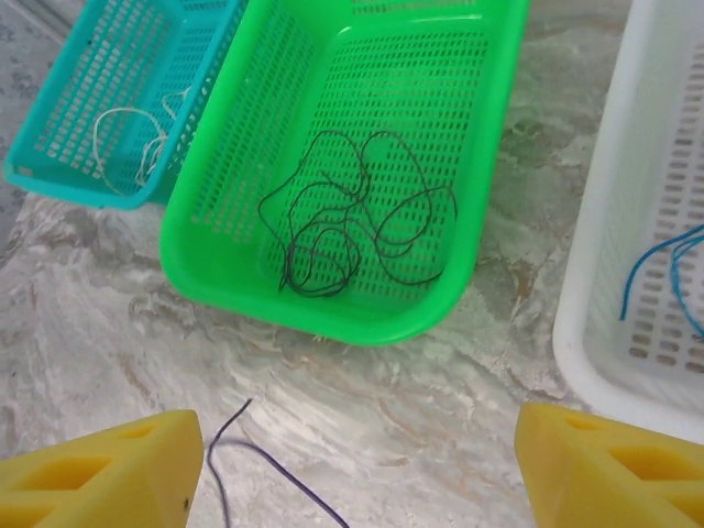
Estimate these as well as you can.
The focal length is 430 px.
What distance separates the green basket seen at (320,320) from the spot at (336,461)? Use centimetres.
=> 14.0 centimetres
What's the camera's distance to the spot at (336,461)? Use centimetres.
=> 34.8 centimetres
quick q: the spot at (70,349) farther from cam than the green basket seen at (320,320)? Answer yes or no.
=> yes
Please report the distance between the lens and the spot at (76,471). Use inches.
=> 2.9 inches
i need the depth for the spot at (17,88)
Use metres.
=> 0.683 metres
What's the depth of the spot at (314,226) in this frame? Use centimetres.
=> 41.8 centimetres
